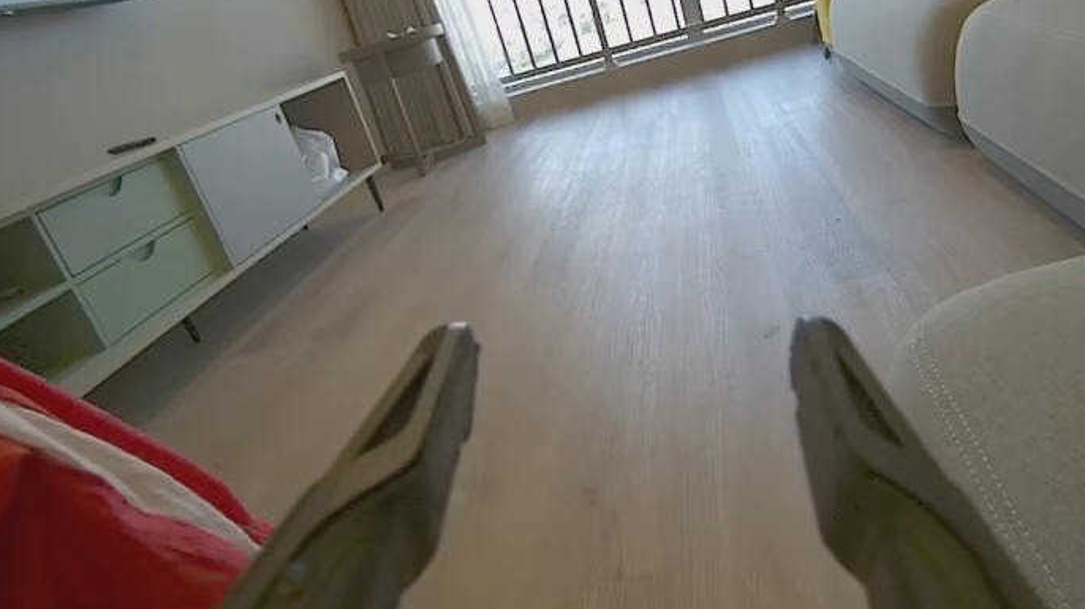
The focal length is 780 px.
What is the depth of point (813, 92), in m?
2.468
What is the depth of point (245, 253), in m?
1.849
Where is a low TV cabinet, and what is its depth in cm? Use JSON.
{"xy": [138, 233], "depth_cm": 157.9}
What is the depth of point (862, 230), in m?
1.431
